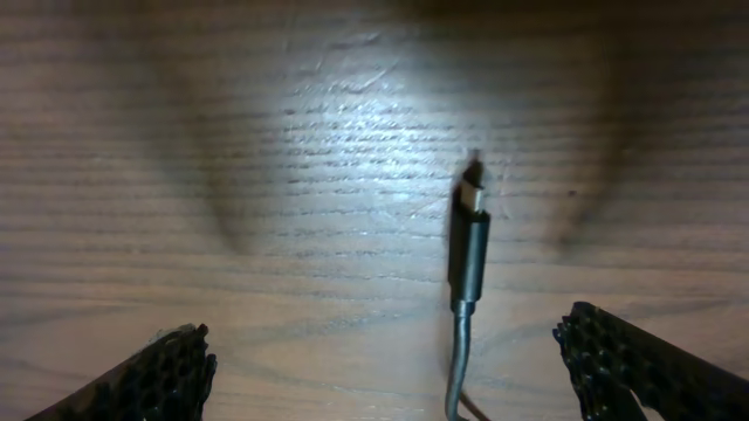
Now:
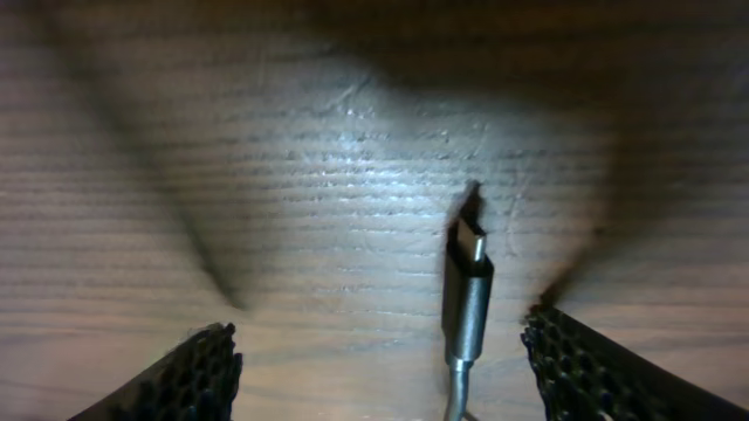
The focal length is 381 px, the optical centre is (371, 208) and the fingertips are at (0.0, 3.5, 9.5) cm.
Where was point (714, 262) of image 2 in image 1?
[666, 223]
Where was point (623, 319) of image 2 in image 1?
[601, 283]
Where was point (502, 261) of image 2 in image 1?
[497, 223]
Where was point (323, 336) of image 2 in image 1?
[332, 304]
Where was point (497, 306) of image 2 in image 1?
[494, 270]
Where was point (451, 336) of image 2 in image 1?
[457, 279]
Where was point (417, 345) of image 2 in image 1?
[423, 315]
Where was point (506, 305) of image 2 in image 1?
[501, 269]
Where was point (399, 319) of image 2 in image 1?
[407, 285]
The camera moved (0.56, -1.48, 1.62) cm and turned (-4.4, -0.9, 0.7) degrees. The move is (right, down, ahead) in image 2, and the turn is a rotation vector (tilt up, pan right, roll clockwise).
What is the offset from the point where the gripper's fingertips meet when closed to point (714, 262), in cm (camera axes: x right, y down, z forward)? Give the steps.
Match in image 1: (666, 223)
Lens distortion: small
Without the rotation = (666, 223) rotated by (4.4, 0.9, -0.7) degrees = (676, 190)
Parallax in y = 190 - 262 = -72 px
Pixels from centre = 190 - 208 = -18 px
Depth = (focal length * move down - pixels from centre * move ahead) / parallax = (381 * (-1.48) - (-18) * 1.62) / (-72) = (-563.88 - (-29.16)) / (-72) = -534.72 / (-72) = 7.4 cm
Right of the camera = (x - centre x) * depth / focal length = (714 - 371) * 7.4 / 381 = 6.7 cm
Down from the camera = (y - centre y) * depth / focal length = (262 - 208) * 7.4 / 381 = 1.0 cm
Offset = (right, down, depth) - fingertips = (6.7, 1.0, 7.4) - (0.0, 3.5, 9.5) = (6.7, -2.5, -2.1) cm
Would closing now pinch that exact spot? no
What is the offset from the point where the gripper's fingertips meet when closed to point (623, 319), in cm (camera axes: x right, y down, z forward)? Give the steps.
Match in image 1: (601, 283)
Lens distortion: small
Without the rotation = (601, 283) rotated by (4.4, 0.9, -0.7) degrees = (607, 251)
Parallax in y = 251 - 319 = -68 px
Pixels from centre = 251 - 208 = 43 px
Depth = (focal length * move down - pixels from centre * move ahead) / parallax = (381 * (-1.48) - 43 * 1.62) / (-68) = (-563.88 - 69.66) / (-68) = -633.54 / (-68) = 9.3 cm
Right of the camera = (x - centre x) * depth / focal length = (623 - 371) * 9.3 / 381 = 6.2 cm
Down from the camera = (y - centre y) * depth / focal length = (319 - 208) * 9.3 / 381 = 2.7 cm
Offset = (right, down, depth) - fingertips = (6.2, 2.7, 9.3) - (0.0, 3.5, 9.5) = (6.2, -0.8, -0.2) cm
Would closing now pinch that exact spot? no
